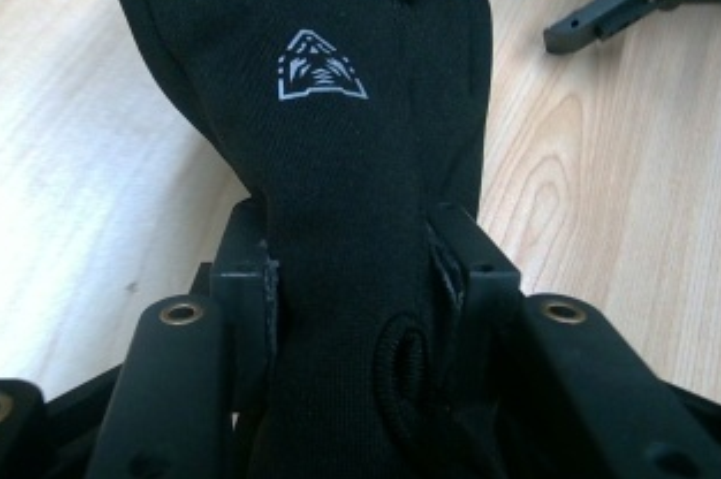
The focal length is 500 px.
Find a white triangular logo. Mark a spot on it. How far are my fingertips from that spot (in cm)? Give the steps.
Where the fingertips would meet: at (353, 250), depth ≈ 11.2 cm
White triangular logo: at (319, 67), depth ≈ 9.7 cm
Forward = object depth − fingertip depth = 9.7 − 11.2 = -1.5 cm
Right of the fingertips ≈ -0.8 cm
Down from the fingertips ≈ -3.6 cm
Distance = √(forward² + right² + down²) = √((-1.5)² + (-0.8)² + (-3.6)²) = 4.0 cm
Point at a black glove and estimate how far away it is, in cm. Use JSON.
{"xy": [351, 139], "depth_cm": 9.2}
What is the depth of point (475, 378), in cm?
8.7
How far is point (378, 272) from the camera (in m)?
0.08
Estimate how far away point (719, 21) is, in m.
0.26
